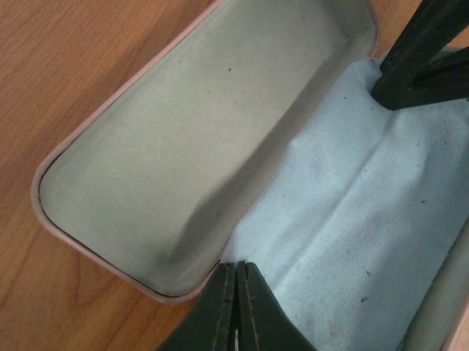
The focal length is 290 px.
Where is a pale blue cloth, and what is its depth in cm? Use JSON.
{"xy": [352, 205], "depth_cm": 11.8}
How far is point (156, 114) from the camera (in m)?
0.130
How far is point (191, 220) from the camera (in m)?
0.118
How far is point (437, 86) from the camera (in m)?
0.116
